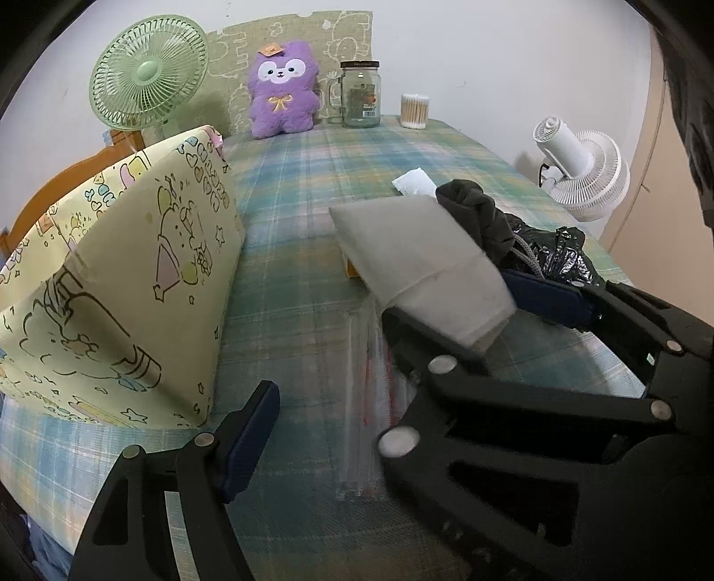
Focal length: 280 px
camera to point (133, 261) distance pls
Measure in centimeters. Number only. 6.3
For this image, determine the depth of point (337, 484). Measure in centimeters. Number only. 9.8
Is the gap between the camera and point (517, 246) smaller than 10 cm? No
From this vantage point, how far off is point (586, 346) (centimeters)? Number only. 13.5
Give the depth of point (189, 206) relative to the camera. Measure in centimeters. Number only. 10.4
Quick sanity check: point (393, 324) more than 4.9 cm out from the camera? Yes
